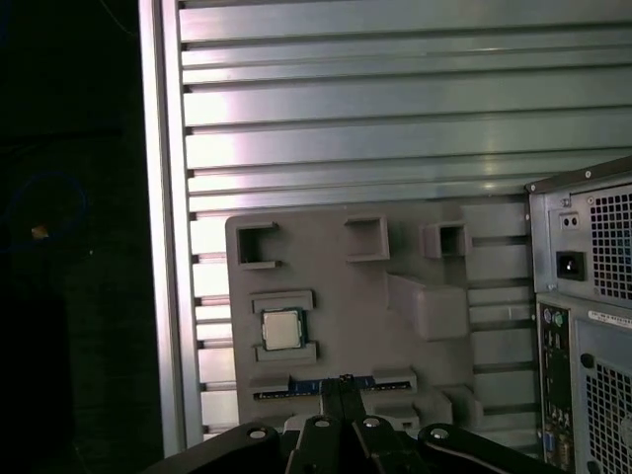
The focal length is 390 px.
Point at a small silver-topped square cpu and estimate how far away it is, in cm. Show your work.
Position in the image: (281, 328)
Edge pixels: (261, 331), (301, 328)
Size in the image = sqrt((301 - 261)^2 + (331 - 328)^2) = 40 px
Real size ≈ 3.5 cm
Distance = focal length * real size / size in the image = 390 * 3.5 / 40 = 34.1 cm
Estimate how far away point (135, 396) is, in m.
1.20
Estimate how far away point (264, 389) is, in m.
0.34
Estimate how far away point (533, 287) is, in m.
0.37
